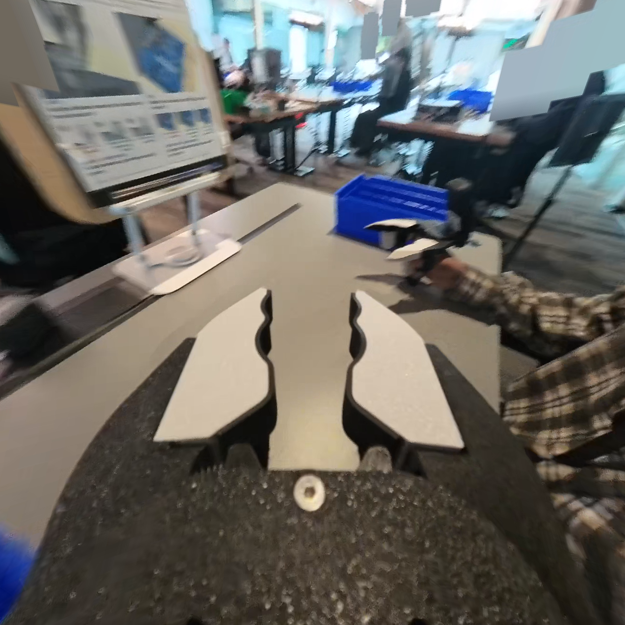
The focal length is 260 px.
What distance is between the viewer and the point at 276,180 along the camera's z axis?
3.158 metres

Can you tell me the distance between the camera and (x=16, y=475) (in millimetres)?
281

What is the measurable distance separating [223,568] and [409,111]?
2624 mm

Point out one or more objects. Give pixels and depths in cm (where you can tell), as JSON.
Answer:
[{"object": "grey table", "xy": [297, 257], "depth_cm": 62.4}, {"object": "blue bin", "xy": [389, 202]}, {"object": "plaid sleeve", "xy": [527, 314], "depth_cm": 46.9}]

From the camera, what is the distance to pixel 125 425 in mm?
64

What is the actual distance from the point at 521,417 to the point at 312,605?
0.526 metres

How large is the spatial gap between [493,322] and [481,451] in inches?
21.13

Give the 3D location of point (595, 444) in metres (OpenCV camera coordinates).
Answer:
(0.314, 0.147, 0.291)

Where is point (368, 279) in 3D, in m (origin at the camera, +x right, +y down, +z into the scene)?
(0.122, -0.073, 0.577)

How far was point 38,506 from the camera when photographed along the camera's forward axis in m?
0.263

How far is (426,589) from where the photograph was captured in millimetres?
39

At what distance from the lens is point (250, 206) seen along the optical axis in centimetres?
81.7

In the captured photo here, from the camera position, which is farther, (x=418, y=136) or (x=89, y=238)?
(x=418, y=136)

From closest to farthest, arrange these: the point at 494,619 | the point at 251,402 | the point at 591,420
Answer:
the point at 494,619 → the point at 251,402 → the point at 591,420

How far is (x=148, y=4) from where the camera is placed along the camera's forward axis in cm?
37.3

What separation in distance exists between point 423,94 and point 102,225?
229.8 centimetres

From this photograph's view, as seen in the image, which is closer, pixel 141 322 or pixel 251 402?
pixel 251 402

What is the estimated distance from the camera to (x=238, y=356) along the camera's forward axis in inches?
3.34
